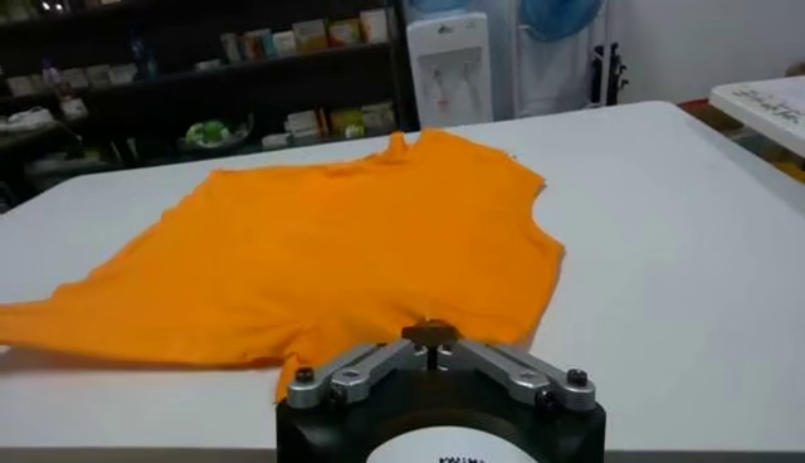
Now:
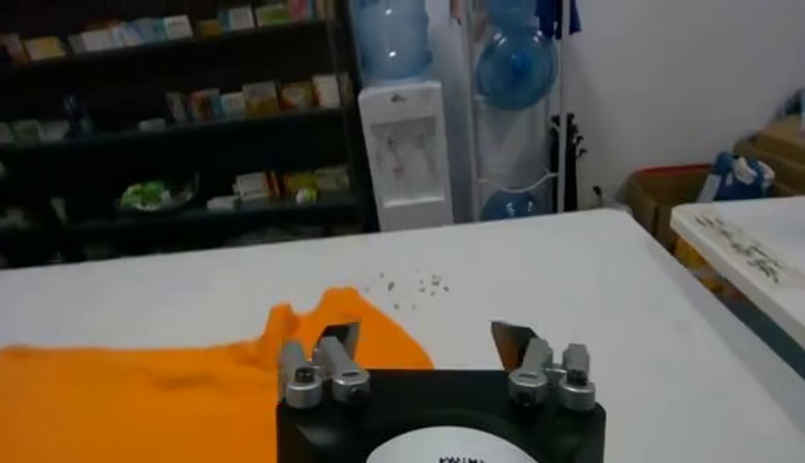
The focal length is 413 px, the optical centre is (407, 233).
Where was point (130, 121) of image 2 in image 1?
[188, 63]
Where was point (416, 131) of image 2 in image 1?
[462, 62]
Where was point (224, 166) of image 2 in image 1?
[276, 106]
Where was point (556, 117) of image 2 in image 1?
[600, 48]
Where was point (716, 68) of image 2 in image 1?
out of view
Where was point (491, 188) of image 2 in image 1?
hidden
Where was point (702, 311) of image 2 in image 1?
[730, 157]
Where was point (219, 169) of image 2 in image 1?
[272, 109]
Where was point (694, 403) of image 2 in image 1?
[717, 205]
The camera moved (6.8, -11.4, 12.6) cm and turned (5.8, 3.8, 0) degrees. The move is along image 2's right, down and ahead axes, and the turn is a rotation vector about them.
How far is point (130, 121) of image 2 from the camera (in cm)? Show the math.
Same point in image 1: (188, 63)
Lens distortion: small
Without the rotation = (188, 63) rotated by (-5.8, -3.8, 0) degrees = (160, 105)
Disparity in x = 160 − 130 = 30 px
Pixels from centre = 160 − 407 = -247 px
Depth = (focal length × move right − pixels from centre × move ahead) ÷ disparity = (413 × 6.8 − (-247) × 12.6) ÷ 30 = (2808.4 − (-3112.2)) ÷ 30 = 5920.6 ÷ 30 = 197.4 cm
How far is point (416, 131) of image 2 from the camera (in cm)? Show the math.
Same point in image 1: (462, 62)
Lens distortion: small
Without the rotation = (462, 62) rotated by (-5.8, -3.8, 0) degrees = (433, 110)
Disparity in y = 110 − 131 = -21 px
Pixels from centre = 110 − 233 = -123 px
Depth = (focal length × move down − pixels from centre × move ahead) ÷ disparity = (413 × (-11.4) − (-123) × 12.6) ÷ (-21) = (-4708.2 − (-1549.8)) ÷ (-21) = -3158.4 ÷ (-21) = 150.4 cm
